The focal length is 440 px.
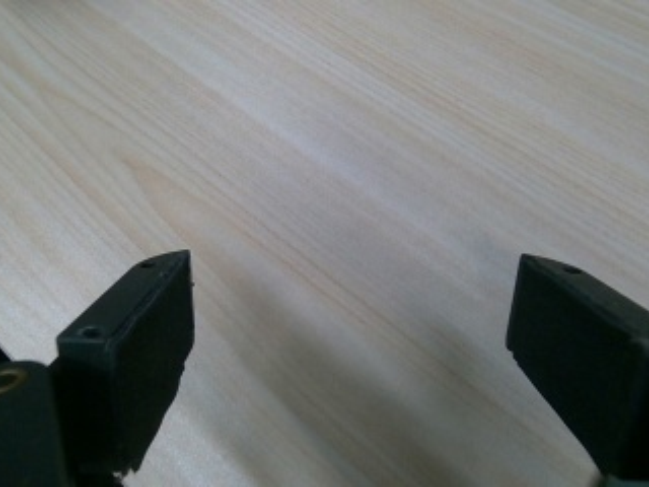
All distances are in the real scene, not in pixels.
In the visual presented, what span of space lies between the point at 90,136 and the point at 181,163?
3.6 cm

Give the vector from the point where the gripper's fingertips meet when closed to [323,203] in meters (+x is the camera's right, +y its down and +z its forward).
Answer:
(-0.005, -0.019, 0.028)

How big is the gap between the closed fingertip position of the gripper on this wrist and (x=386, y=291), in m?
0.025

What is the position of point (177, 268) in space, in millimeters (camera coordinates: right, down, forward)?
(-29, 5, 85)

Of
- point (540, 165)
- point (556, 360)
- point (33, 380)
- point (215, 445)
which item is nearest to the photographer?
point (33, 380)

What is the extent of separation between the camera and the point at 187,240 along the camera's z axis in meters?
0.138

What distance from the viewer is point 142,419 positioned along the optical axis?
0.070m

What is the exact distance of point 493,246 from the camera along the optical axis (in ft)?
0.442

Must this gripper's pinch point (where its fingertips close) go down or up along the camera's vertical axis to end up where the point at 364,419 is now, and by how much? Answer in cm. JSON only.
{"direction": "down", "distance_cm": 4.2}

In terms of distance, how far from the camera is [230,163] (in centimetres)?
14.6

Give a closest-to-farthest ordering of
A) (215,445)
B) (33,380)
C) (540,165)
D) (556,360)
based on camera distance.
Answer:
(33,380) < (556,360) < (215,445) < (540,165)

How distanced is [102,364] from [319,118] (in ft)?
0.367

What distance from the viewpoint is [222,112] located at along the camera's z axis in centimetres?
15.3

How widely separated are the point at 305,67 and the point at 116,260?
3.64 inches

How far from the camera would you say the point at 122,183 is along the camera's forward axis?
14.5 cm

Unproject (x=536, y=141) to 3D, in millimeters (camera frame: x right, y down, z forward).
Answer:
(69, -33, 145)

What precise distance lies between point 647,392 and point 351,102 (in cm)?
11.8

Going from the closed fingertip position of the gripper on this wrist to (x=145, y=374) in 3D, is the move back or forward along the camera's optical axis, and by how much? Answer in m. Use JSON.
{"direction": "back", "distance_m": 0.042}

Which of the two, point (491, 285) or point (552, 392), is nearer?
point (552, 392)

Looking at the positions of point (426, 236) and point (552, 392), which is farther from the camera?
point (426, 236)

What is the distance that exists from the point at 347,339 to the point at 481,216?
56 millimetres

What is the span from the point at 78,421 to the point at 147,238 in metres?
0.084

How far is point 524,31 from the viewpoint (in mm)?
158

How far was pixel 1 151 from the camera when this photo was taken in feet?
0.498

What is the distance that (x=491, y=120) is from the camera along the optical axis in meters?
0.148

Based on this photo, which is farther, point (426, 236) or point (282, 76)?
point (282, 76)

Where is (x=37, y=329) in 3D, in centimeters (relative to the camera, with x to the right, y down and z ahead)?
(-8.8, 2.6, 13.1)
